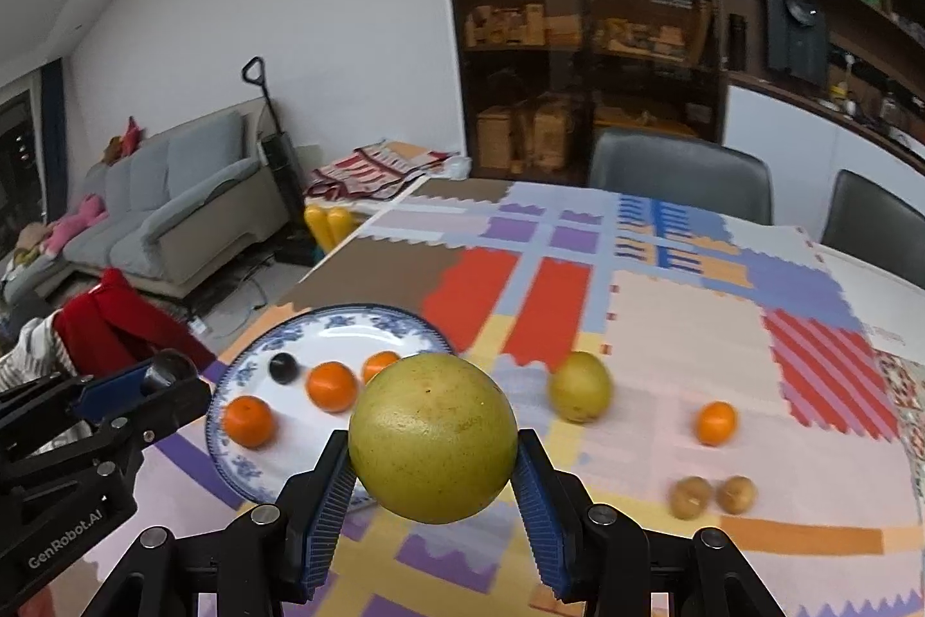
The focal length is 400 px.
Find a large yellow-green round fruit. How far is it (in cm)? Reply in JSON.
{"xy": [434, 437], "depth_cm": 9.3}
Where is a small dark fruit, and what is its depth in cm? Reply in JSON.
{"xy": [284, 367], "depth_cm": 31.9}
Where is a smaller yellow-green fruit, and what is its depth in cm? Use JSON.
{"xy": [582, 386], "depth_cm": 24.8}
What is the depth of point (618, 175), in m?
0.606
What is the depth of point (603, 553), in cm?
6.2
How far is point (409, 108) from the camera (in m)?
1.523
